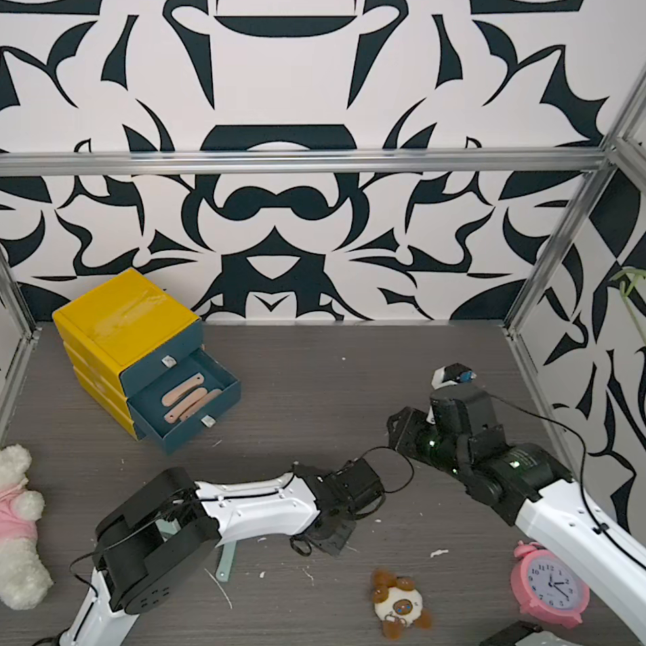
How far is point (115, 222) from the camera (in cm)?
105.7
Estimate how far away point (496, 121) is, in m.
0.909
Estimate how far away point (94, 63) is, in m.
0.829
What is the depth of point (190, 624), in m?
0.814
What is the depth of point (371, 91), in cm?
86.6
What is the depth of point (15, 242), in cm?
110.2
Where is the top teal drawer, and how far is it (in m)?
(182, 348), 0.907 m
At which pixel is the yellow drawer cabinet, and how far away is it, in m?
(116, 323), 0.933 m
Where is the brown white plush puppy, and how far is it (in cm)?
(398, 600), 80.2 cm
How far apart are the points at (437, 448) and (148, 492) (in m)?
0.371
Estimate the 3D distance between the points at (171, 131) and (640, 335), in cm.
87.3
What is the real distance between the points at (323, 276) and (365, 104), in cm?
38.2
